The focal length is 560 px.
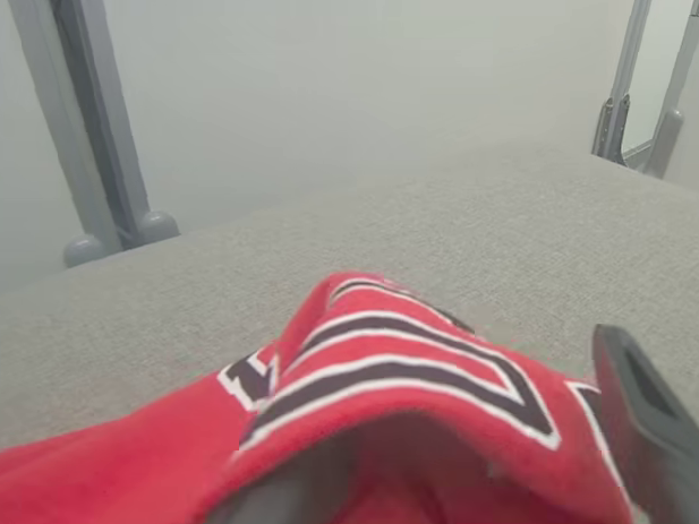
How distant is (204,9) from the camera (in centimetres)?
63.0

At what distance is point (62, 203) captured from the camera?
638mm

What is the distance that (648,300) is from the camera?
1.028 feet

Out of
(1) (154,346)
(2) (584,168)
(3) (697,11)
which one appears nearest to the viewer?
(1) (154,346)

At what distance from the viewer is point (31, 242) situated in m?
0.633

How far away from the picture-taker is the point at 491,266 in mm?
341

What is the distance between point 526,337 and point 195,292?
17.7cm

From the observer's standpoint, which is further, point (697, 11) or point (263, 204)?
point (697, 11)

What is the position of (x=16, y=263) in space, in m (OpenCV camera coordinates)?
(-0.317, 0.003, 0.631)

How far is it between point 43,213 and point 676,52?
1096 mm

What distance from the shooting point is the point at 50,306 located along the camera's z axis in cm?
32.0

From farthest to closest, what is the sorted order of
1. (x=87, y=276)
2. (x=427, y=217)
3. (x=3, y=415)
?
(x=427, y=217) → (x=87, y=276) → (x=3, y=415)

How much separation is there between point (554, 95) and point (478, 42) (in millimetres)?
266

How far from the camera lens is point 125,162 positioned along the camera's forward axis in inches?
25.86

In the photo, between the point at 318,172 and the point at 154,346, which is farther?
the point at 318,172

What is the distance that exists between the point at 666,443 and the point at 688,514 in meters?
0.011

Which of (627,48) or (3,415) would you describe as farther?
(627,48)

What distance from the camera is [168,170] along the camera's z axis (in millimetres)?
689

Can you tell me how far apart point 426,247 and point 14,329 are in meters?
0.217

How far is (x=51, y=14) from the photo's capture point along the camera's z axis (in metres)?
0.565

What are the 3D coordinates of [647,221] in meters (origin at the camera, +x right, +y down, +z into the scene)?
(0.236, -0.035, 0.410)

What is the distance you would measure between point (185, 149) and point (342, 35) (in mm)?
236

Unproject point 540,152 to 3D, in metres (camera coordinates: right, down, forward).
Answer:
(0.188, -0.111, 0.537)
